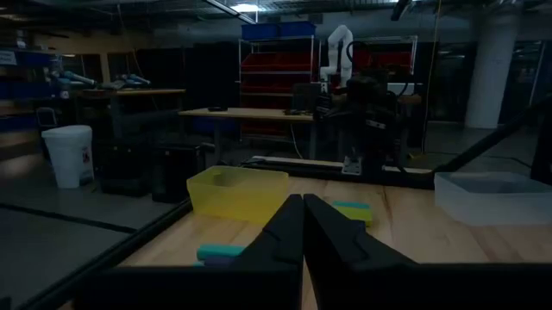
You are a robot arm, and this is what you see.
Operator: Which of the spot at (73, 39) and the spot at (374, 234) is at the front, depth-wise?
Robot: the spot at (374, 234)
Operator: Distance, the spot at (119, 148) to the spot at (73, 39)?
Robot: 3.04 meters
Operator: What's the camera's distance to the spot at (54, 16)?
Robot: 4.35 meters
